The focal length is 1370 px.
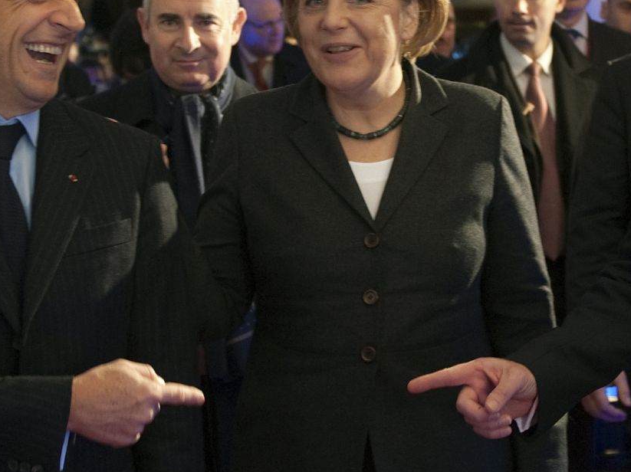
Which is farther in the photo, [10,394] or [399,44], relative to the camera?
[399,44]

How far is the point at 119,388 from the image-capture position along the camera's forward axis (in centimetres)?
183

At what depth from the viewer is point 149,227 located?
6.84 ft

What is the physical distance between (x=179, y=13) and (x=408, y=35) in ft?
3.75

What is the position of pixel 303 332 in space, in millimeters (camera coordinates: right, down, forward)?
(-19, 162, 2322)

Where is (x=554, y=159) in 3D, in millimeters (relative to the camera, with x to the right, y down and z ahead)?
(705, -225, 4018)

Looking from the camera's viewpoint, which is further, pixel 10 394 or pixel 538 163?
pixel 538 163

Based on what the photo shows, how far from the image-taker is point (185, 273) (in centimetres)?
214

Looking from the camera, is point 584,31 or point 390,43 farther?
point 584,31

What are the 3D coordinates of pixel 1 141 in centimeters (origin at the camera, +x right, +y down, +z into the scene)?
(-45, -14, 202)

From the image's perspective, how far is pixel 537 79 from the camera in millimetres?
4113

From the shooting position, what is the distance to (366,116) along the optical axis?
2.43 meters

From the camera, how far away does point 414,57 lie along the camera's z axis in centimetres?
251

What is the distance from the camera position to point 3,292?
1.92 meters

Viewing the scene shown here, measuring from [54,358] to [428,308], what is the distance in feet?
2.16

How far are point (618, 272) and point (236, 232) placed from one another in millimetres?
663

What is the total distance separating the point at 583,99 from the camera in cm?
411

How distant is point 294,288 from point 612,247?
1086mm

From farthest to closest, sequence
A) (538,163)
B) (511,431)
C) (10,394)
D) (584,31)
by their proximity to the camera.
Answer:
1. (584,31)
2. (538,163)
3. (511,431)
4. (10,394)

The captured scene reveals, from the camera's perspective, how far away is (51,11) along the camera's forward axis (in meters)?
2.07

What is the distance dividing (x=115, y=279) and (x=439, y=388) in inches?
23.1

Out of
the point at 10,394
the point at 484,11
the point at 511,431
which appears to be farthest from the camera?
the point at 484,11

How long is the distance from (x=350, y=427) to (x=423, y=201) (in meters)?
0.40
